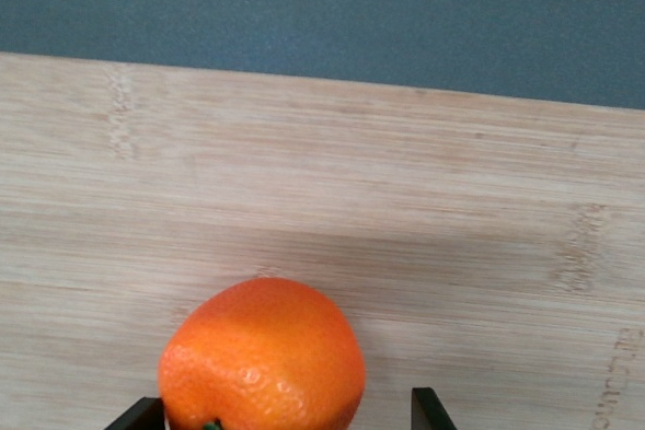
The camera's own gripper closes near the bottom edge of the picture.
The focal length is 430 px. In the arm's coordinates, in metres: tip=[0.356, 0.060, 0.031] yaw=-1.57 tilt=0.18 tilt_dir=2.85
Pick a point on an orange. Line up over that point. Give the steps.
Orange: at (261, 386)
Going straight down, the gripper lands at: (289, 416)
Offset right in the image ≈ -0.003 m
Offset up in the image ≈ 0.034 m
Image right, in the arm's axes = (cos(yaw), sin(yaw)) = (cos(-1.57), sin(-1.57)) = (0.001, -1.000)
Image up, in the arm's axes = (-sin(yaw), cos(yaw)) = (1.000, 0.001)
Move = offset right × image right + offset up × image up = -0.003 × (0.001, -1.000) + 0.034 × (1.000, 0.001) = (0.034, 0.003) m
Target = tip + move = (0.356, 0.060) + (0.034, 0.003) = (0.390, 0.063) m
Distance to move = √(0.034² + 0.003²) = 0.034 m
Lined up to begin with (within 0.02 m)? 0.034 ≥ 0.02, so no
